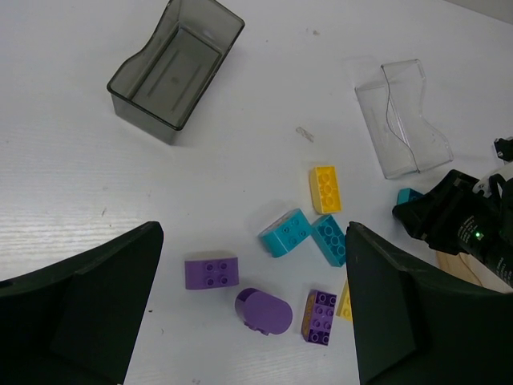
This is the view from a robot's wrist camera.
Is the purple brick at 319,310 to the left of the tool center point of the end effector?
1. Yes
2. No
2
To get to the purple lego at 211,273, must the purple brick at 319,310 move right or left in the picture?
1. right
2. left
2
Would the gripper fingertips overshoot the purple lego at 211,273 given a forward move of 4 centimeters?
1. No
2. Yes
1
